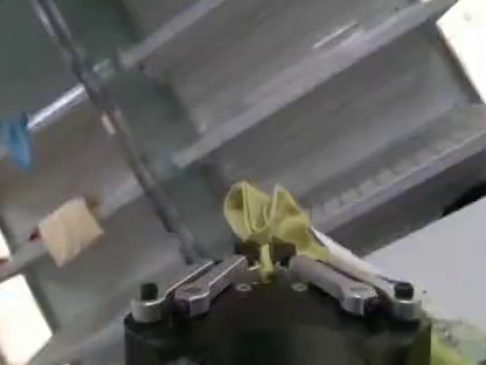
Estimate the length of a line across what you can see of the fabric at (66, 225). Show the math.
Actual span ≈ 14.8 cm
Opposite edges: (56, 210), (82, 249)
Apparent span = √((82 − 56)² + (249 − 210)²) = 47 px
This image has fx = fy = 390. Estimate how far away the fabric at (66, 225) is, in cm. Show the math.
Distance = focal length × actual span ÷ apparent span = 390 × 14.8 ÷ 47 = 122.8 cm
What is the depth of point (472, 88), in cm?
126.1
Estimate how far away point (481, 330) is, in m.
0.338
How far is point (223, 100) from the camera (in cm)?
144.4
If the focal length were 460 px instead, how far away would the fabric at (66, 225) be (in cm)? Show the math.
Distance = focal length × actual span ÷ apparent span = 460 × 14.8 ÷ 47 = 144.9 cm
